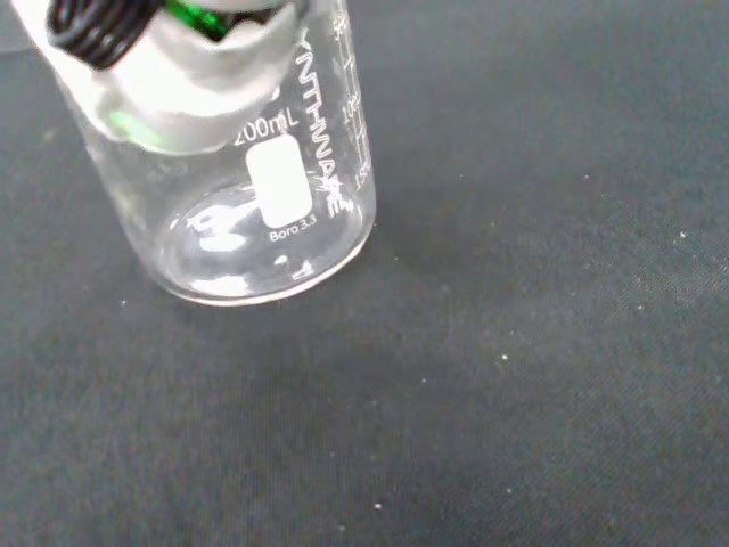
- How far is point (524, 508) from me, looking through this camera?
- About 0.116m.
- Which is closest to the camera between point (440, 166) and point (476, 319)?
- Point (476, 319).
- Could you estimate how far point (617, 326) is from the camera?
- About 0.144m.
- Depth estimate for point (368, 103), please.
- About 0.237m.
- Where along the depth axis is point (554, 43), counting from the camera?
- About 0.252m.
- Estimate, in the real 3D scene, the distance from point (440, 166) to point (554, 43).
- About 0.087m.
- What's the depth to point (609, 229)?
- About 0.168m.
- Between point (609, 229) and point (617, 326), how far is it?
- About 0.033m.
